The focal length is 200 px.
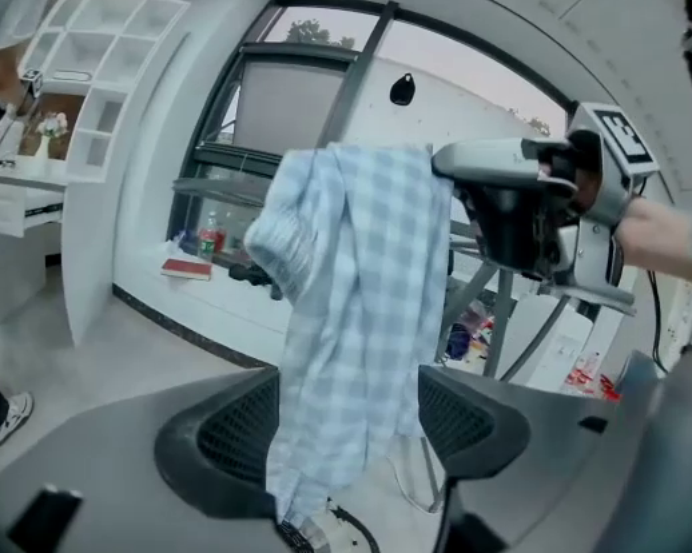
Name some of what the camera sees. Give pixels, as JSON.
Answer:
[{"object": "cloth", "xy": [361, 313]}]

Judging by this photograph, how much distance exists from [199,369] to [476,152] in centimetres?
119.5

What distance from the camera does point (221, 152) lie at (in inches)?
38.71

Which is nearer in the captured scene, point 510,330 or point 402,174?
point 402,174

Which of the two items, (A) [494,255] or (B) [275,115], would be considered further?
(B) [275,115]

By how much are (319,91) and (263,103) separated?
369mm

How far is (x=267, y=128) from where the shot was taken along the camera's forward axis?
1035mm

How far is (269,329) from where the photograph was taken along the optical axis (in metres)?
0.895

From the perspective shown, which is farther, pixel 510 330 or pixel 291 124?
pixel 291 124

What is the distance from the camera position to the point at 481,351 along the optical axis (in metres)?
0.928

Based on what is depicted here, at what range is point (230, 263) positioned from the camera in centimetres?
113.8

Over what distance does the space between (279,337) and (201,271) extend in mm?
523

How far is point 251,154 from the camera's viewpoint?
979 mm

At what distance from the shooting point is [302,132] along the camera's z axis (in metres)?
1.034

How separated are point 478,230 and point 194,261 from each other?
4.562 feet

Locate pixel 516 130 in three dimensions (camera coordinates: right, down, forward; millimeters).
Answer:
(1148, -975, 919)

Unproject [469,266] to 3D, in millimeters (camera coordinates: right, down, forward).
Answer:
(773, -58, 1149)

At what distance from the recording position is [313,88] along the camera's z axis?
961mm
